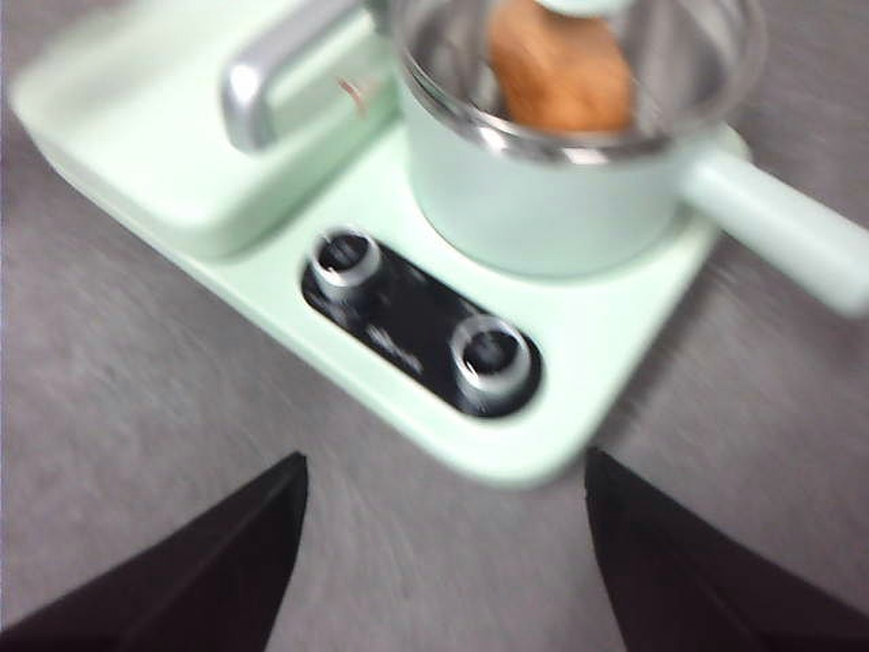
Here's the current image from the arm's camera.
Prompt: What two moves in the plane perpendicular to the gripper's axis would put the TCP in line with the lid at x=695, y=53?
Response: right: 11.6 cm, up: 8.6 cm

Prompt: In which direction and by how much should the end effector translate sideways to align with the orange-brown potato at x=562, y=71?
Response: right: 5.1 cm

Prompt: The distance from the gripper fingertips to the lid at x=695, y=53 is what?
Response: 25.3 cm

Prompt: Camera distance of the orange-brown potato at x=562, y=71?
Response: 26.9 cm

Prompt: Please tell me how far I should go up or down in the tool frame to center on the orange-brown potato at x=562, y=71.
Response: up: 7.8 cm

